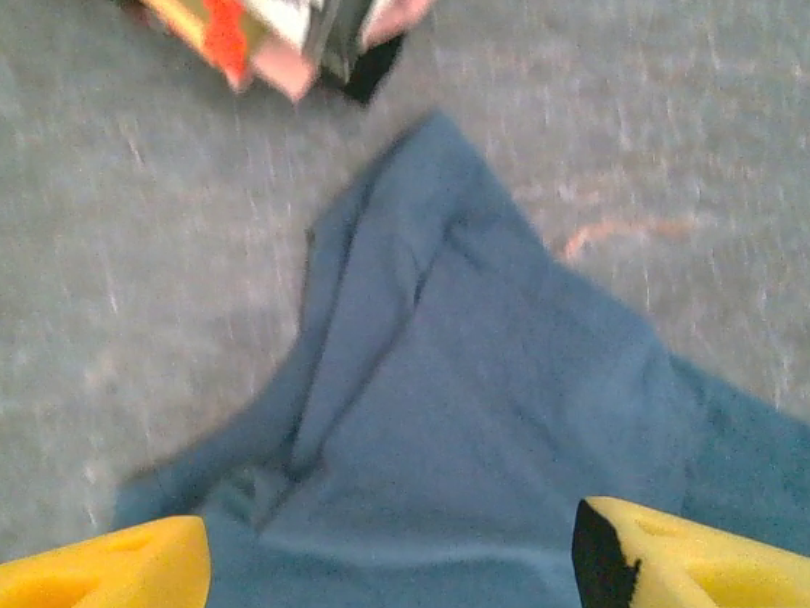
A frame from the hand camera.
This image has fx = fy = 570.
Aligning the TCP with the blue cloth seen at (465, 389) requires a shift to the right.
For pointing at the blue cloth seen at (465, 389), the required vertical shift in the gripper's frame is down.
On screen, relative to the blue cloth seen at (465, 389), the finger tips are lower.
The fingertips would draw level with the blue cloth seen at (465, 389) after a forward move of 162 millimeters.
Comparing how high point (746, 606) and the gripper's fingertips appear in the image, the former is lower.
